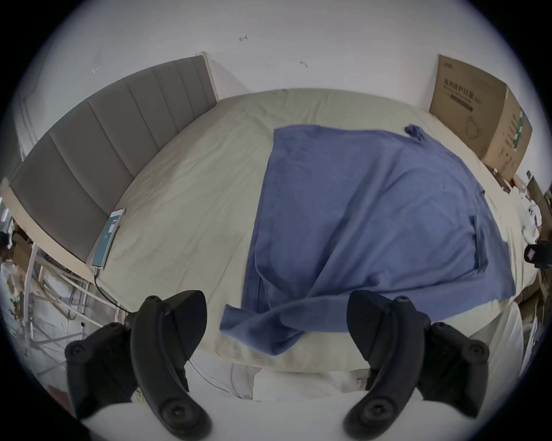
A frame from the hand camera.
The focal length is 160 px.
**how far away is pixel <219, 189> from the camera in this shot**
Somewhere near 11.5 in.

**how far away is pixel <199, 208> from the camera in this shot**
Somewhere near 10.6 in.

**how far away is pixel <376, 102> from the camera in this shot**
Somewhere near 23.3 in.

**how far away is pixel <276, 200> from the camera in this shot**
Somewhere near 10.1 in.

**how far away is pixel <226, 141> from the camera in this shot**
Somewhere near 16.0 in.

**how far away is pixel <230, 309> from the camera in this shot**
Somewhere near 6.5 in.

